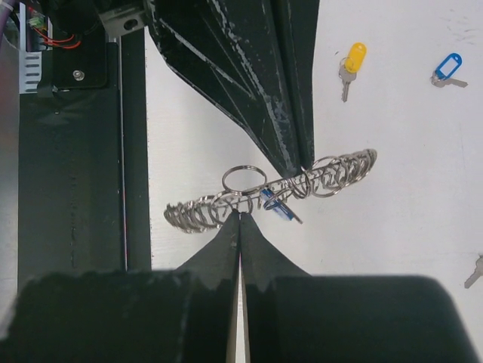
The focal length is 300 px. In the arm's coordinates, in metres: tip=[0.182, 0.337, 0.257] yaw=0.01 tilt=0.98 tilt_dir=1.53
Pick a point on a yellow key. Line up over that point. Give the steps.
Yellow key: pixel (356, 56)
Going straight down, the gripper lands at: (229, 216)
Offset right in the picture ≈ 0.178 m
Offset up in the picture ≈ 0.222 m
Picture right, in the arm's axes = (cos(yaw), sin(yaw)) = (cos(0.01), sin(0.01)) = (1.000, 0.010)
Picture up, in the arm's axes = (-sin(yaw), cos(yaw)) = (-0.010, 1.000)
Move = offset right × picture right + offset up × picture up = 0.178 × (1.000, 0.010) + 0.222 × (-0.010, 1.000) = (0.176, 0.224) m
New position = tip + move = (0.182, 0.337) + (0.176, 0.224) = (0.358, 0.561) m
Length of the move = √(0.176² + 0.224²) = 0.285 m
Lined up before the move (within 0.02 m)? 0.285 ≥ 0.02, so no
